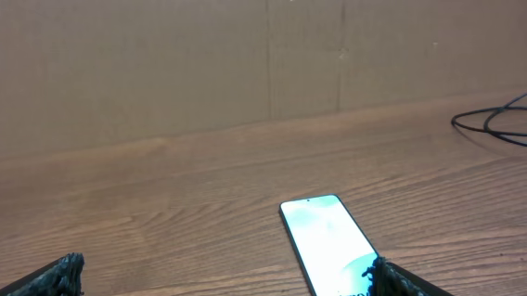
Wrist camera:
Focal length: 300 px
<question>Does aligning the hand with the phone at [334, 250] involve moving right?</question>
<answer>yes</answer>
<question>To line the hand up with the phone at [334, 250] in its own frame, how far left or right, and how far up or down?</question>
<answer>The gripper should go 4.1 inches right and 5.4 inches down.</answer>
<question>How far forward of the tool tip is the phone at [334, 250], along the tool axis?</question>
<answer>The phone at [334, 250]: 6.5 inches.</answer>
